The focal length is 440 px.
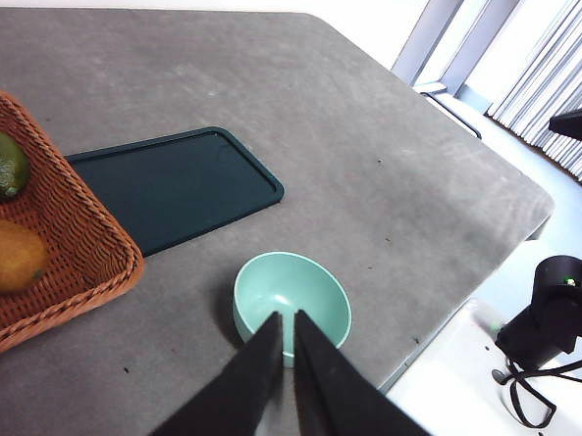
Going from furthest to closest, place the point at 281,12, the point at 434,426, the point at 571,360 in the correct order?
the point at 281,12 > the point at 571,360 > the point at 434,426

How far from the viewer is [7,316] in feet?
1.209

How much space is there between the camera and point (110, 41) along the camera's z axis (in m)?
0.741

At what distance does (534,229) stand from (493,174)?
0.487 feet

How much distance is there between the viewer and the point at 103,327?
0.400m

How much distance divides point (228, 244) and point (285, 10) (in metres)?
0.845

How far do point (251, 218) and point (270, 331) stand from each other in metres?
0.466

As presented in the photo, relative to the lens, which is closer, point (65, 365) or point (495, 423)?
point (65, 365)

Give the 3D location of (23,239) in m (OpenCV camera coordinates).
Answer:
(-0.221, 0.018, 0.369)

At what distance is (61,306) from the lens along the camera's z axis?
334mm

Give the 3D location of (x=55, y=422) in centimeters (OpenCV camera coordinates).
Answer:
(-17.7, 15.4, 33.6)

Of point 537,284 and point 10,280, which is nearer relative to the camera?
point 10,280

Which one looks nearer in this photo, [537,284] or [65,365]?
[65,365]

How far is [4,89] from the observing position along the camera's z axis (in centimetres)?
56.8

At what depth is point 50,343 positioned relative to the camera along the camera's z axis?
374 mm

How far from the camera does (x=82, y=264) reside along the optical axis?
0.416 m

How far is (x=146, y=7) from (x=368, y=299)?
2.344 feet

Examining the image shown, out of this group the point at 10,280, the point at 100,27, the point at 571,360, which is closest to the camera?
the point at 10,280

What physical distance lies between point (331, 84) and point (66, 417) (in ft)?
2.564

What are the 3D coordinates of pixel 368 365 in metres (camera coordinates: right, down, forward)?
(0.082, 0.158, 0.476)

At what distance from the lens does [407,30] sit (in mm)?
1738

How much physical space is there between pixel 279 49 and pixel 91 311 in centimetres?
73.2

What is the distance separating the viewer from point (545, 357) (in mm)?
523
